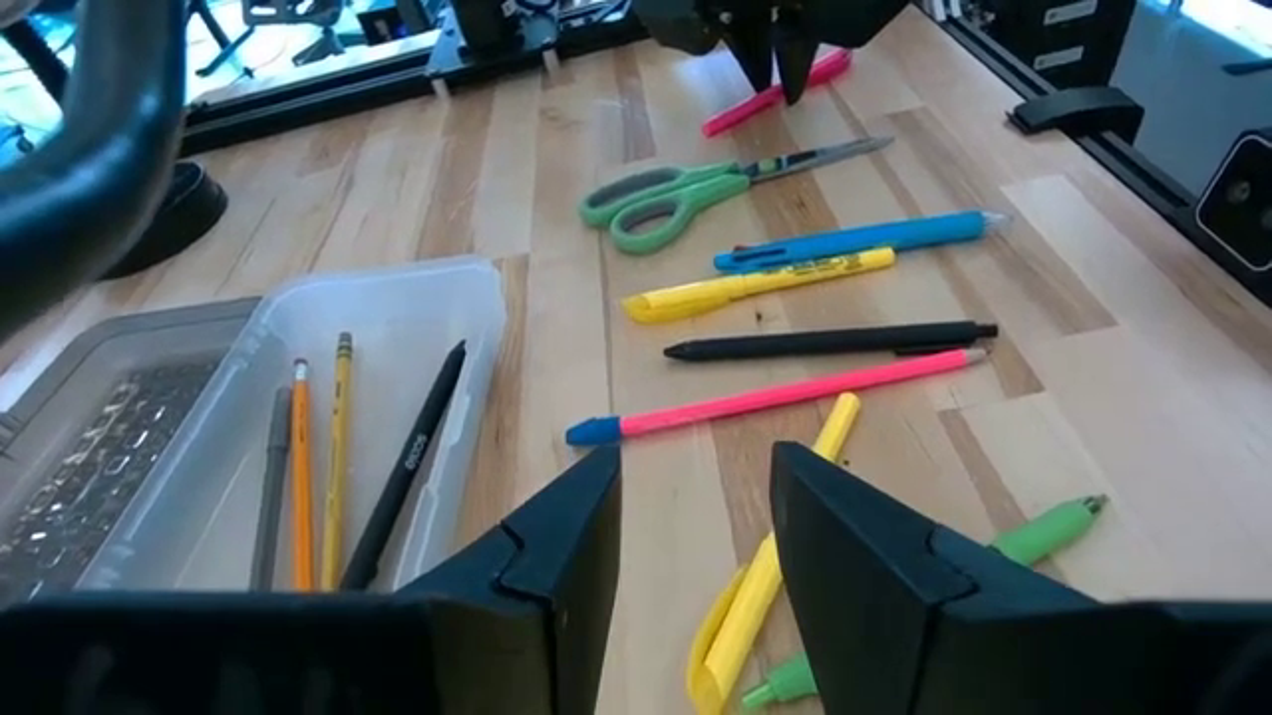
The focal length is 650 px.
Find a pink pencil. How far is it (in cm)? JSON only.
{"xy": [782, 398], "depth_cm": 27.3}
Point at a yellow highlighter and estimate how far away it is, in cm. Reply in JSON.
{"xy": [752, 285], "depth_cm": 32.2}
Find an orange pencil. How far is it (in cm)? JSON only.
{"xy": [301, 473], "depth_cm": 29.1}
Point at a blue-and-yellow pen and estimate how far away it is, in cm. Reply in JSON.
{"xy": [857, 243], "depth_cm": 32.3}
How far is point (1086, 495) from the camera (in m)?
0.223
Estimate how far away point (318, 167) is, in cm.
54.7
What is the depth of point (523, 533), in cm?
7.2
